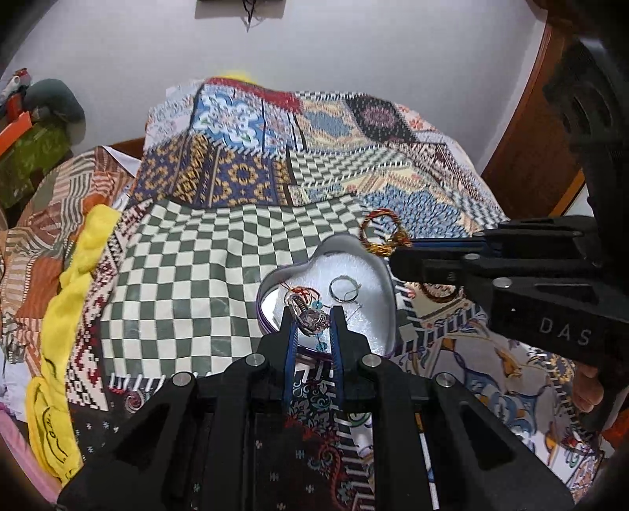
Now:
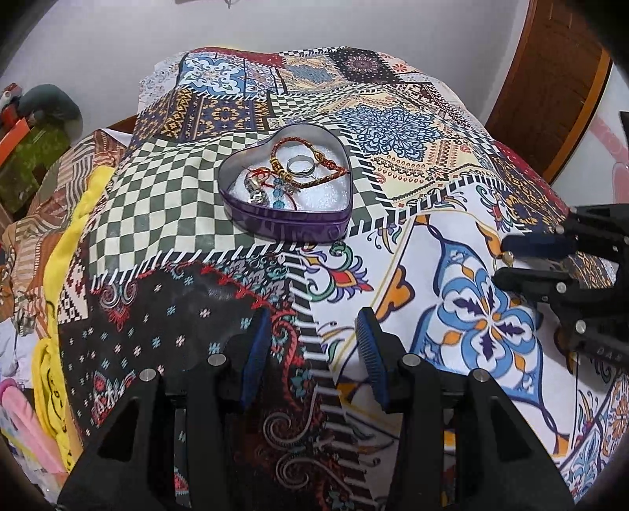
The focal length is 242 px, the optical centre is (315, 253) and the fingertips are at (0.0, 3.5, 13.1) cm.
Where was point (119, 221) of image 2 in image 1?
[137, 320]
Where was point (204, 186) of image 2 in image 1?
[234, 293]
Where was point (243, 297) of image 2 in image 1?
[292, 427]
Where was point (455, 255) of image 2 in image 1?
[475, 384]
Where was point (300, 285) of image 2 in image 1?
[342, 414]
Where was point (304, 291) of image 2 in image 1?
[345, 419]
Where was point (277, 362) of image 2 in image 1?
[326, 479]
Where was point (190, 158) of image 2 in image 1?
[214, 251]
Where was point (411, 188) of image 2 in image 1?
[439, 306]
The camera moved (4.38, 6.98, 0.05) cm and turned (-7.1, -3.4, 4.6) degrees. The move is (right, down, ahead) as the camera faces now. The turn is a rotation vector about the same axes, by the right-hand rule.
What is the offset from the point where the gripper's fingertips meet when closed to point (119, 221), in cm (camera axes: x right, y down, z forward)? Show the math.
Same point in image 1: (137, 320)
Lens distortion: too large to triangulate
Estimated depth ≈ 15.4 cm
Right of the camera ≈ -16.7 cm
Down from the camera ≈ -2.7 cm
Offset = (right, down, depth) − fingertips = (-16.7, -2.7, 15.4) − (0.0, 3.5, 13.1) = (-16.7, -6.2, 2.3) cm
Would the fingertips close on that exact spot? no
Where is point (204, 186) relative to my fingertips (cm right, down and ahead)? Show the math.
Same point in image 1: (234, 293)
Lens distortion: too large to triangulate
Estimated depth ≈ 18.5 cm
Right of the camera ≈ -9.4 cm
Down from the camera ≈ -5.7 cm
Offset = (right, down, depth) − fingertips = (-9.4, -5.7, 18.5) − (0.0, 3.5, 13.1) = (-9.4, -9.2, 5.4) cm
Would the fingertips close on that exact spot? no
